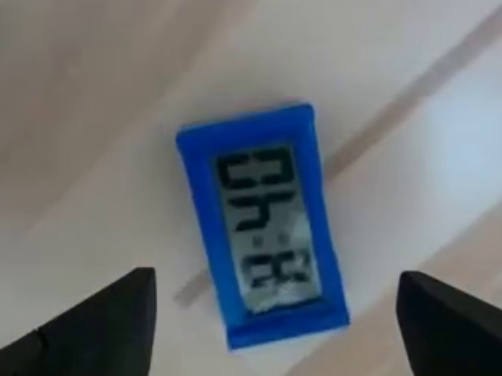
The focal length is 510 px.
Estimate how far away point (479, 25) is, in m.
0.14
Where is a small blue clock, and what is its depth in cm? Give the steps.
Location: (251, 154)
Edges: (242, 115), (288, 335)
Size in pixels = sqrt((288 - 242)^2 + (335 - 115)^2) = 225 px
Real size ≈ 6.4 cm
Distance = focal length * real size / size in pixels = 510 * 6.4 / 225 = 14.5 cm
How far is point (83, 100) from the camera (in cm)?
14.4
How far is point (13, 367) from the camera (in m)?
0.06
